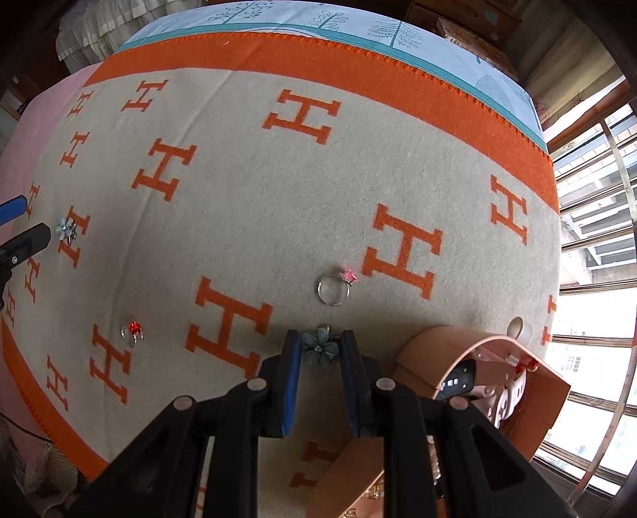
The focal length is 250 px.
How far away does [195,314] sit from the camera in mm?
127

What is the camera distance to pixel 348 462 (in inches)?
4.20

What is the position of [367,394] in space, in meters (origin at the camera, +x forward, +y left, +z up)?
(0.072, -0.016, -0.039)

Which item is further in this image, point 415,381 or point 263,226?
point 263,226

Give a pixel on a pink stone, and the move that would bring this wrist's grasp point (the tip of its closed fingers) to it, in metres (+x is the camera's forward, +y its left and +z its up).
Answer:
(334, 288), offset (0.003, -0.007, 0.029)

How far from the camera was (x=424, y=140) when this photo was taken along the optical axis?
0.480 feet

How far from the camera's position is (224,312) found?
12.8 cm

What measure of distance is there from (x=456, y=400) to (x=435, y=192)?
0.128 meters

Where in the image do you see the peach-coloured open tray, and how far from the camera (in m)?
(421,351), 0.112 m

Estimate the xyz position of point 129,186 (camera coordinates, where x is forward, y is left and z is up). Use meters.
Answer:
(0.132, 0.141, 0.065)

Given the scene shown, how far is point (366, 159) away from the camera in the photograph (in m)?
0.142

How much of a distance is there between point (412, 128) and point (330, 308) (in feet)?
0.465

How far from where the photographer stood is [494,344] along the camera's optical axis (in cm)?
9.9

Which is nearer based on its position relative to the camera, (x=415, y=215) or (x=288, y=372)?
(x=288, y=372)

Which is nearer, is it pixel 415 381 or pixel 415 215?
pixel 415 381

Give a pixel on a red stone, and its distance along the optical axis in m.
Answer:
[133, 330], 0.118 m

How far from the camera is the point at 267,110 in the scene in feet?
0.466

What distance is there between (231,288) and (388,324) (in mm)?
90

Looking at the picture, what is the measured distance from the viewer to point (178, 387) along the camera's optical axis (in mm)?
121

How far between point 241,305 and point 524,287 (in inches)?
8.02

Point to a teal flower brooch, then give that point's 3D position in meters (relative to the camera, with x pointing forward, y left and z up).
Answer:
(320,346), at (0.125, -0.001, -0.038)
